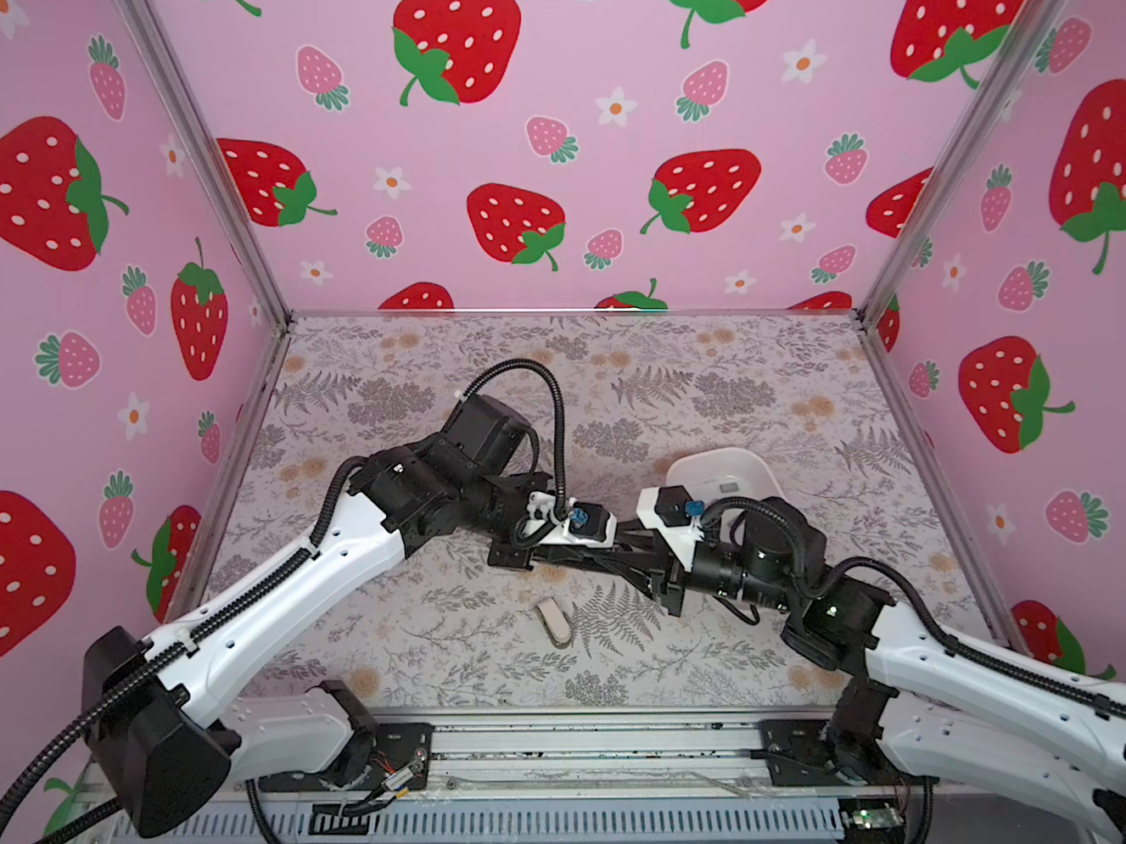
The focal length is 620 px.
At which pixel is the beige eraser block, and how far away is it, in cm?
(550, 612), 84.3 cm
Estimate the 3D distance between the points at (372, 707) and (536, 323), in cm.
71.2
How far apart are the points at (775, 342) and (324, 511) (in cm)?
95.9
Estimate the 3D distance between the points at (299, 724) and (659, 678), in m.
0.46
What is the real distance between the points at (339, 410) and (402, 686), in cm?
48.2
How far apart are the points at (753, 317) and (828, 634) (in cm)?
76.9
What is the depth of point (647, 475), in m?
1.01
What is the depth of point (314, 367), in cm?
116.0
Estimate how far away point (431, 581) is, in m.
0.90
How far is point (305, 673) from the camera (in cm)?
82.0
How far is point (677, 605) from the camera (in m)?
0.64
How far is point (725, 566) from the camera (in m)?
0.63
